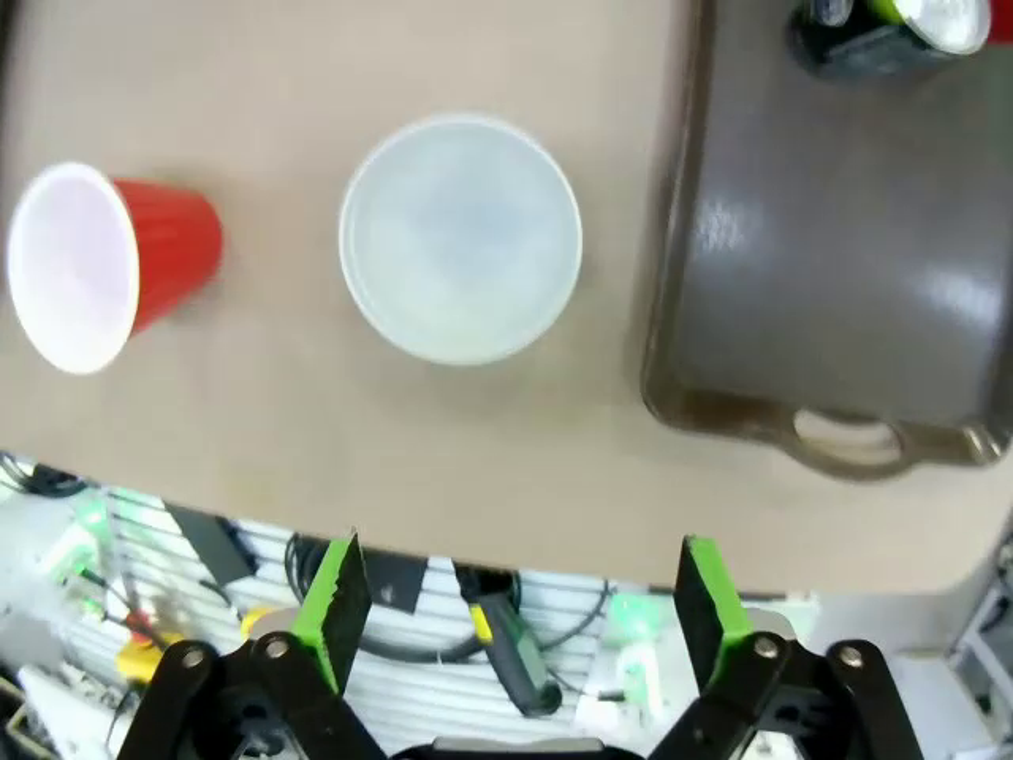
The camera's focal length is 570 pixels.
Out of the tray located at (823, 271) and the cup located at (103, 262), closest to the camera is the cup.
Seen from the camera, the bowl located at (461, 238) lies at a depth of 0.30 m.
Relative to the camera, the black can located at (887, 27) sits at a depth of 0.16 m.
